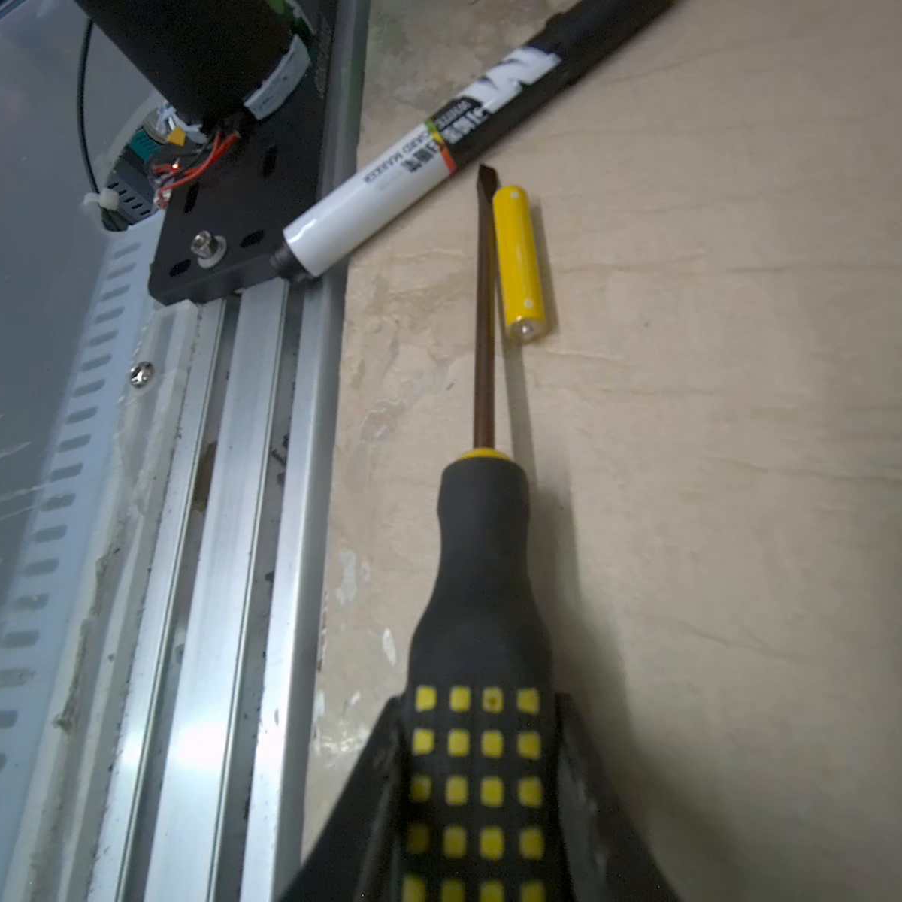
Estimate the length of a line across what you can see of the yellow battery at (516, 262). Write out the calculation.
Real span ≈ 4.4 cm
Edge pixels: (505, 187), (528, 340)
Apparent span = √((528 − 505)² + (340 − 187)²) = 155 px
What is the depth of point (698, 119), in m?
0.136
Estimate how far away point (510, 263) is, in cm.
13.2
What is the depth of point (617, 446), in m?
0.115
